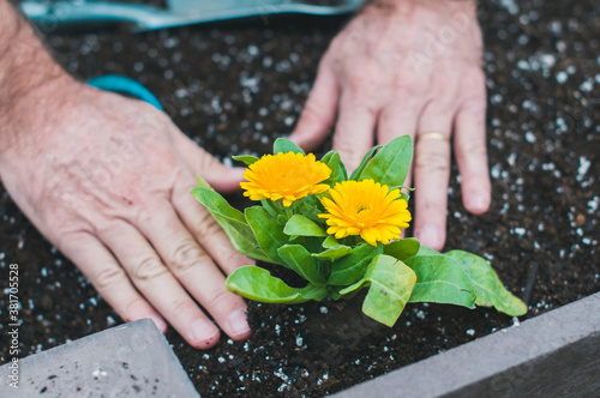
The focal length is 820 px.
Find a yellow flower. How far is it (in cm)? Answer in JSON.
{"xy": [365, 211], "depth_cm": 42.7}
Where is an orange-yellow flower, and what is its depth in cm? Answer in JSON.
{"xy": [286, 178], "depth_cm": 43.1}
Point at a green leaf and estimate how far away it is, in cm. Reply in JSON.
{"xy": [269, 287], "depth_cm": 46.6}
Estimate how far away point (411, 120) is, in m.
0.61
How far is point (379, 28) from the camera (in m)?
0.65
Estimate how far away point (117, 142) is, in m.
0.58
